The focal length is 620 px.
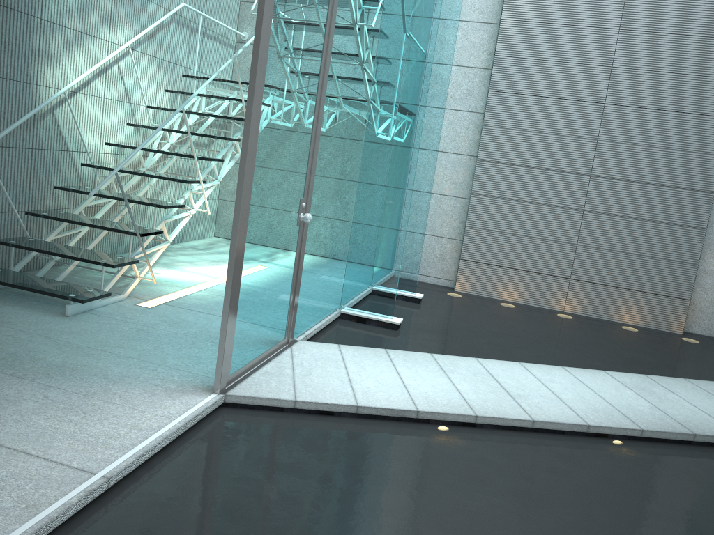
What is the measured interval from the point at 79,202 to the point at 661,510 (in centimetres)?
403

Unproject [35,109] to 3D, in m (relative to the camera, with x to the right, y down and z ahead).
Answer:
(-1.97, -0.84, 3.80)

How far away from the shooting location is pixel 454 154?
586 centimetres

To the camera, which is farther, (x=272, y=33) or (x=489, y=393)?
(x=489, y=393)

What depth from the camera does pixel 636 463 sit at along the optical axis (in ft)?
8.65

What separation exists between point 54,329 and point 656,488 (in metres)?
2.81

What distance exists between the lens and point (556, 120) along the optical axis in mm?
5427

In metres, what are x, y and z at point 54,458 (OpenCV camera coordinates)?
(-0.94, 0.66, 1.93)

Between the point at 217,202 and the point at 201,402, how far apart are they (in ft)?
14.1

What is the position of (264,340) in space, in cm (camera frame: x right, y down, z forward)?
(-45, 46, 301)

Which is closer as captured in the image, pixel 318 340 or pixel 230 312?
pixel 230 312

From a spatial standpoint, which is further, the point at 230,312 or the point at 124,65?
the point at 124,65

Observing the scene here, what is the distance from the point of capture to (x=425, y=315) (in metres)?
4.72

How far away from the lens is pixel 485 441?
2639 millimetres

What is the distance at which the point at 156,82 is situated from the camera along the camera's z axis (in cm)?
511

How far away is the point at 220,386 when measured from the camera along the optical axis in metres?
2.57

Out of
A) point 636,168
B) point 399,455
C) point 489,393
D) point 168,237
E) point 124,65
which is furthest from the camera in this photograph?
point 636,168

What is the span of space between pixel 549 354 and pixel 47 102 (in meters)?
3.62

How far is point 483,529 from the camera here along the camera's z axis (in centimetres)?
198

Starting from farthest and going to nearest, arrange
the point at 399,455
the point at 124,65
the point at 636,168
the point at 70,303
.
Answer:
the point at 636,168 → the point at 124,65 → the point at 70,303 → the point at 399,455

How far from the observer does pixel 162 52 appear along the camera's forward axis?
16.8 feet

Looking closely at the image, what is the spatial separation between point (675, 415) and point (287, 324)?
204 centimetres

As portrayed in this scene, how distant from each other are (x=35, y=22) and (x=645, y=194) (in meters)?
4.79
